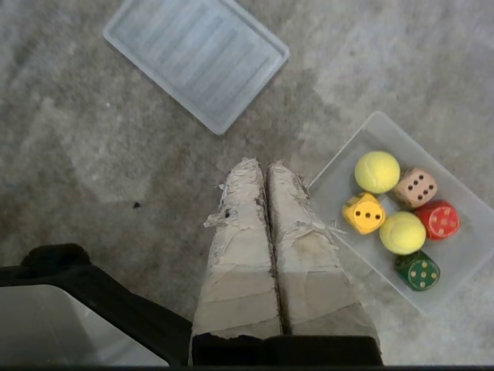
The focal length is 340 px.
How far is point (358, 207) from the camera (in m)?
0.508
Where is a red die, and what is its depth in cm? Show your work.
Position in the image: (437, 213)
Endpoints: (429, 201), (448, 237)
Size in the image = √((448 − 429)² + (237 − 201)²) = 41 px
Physical size ≈ 5.8 cm
Distance from the camera = focal length × physical size / size in the image = 340 × 5.8 / 41 = 48.1 cm
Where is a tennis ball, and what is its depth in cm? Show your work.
Position in the image: (378, 169)
Endpoints: (377, 151), (377, 193)
Size in the image = 193 − 151 = 42 px
Physical size ≈ 6.2 cm
Distance from the camera = focal length × physical size / size in the image = 340 × 6.2 / 42 = 50.2 cm
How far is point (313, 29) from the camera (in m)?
0.553
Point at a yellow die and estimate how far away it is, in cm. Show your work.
Position in the image: (361, 211)
Endpoints: (350, 198), (378, 227)
Size in the image = √((378 − 350)² + (227 − 198)²) = 40 px
Physical size ≈ 5.9 cm
Distance from the camera = focal length × physical size / size in the image = 340 × 5.9 / 40 = 50.2 cm
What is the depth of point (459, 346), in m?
0.564
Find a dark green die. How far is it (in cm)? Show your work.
Position in the image: (418, 270)
Endpoints: (404, 281), (430, 258)
Size in the image = √((430 − 404)² + (281 − 258)²) = 35 px
Physical size ≈ 5.2 cm
Distance from the camera = focal length × physical size / size in the image = 340 × 5.2 / 35 = 50.5 cm
